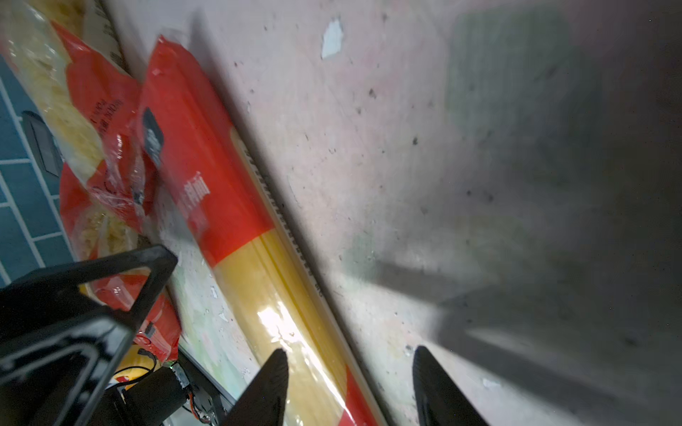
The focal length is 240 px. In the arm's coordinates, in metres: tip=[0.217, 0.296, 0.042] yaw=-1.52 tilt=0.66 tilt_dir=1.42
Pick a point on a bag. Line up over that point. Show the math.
Bag: at (236, 206)
Spot straight below the gripper: (379, 317)
Offset right in the image ≈ -0.062 m
Offset up in the image ≈ 0.048 m
Image right, in the arm's axes = (cos(yaw), sin(yaw)) = (cos(-1.52), sin(-1.52)) = (0.051, -0.999)
Image up, in the arm's axes = (-sin(yaw), cos(yaw)) = (0.999, 0.051)
Move = offset right × image right + offset up × image up = -0.062 × (0.051, -0.999) + 0.048 × (0.999, 0.051) = (0.045, 0.064) m
Target = tip + move = (0.217, 0.296) + (0.045, 0.064) = (0.262, 0.360) m
Distance to move = √(0.045² + 0.064²) = 0.078 m
Lined up already (within 0.02 m)? 0.078 ≥ 0.02, so no
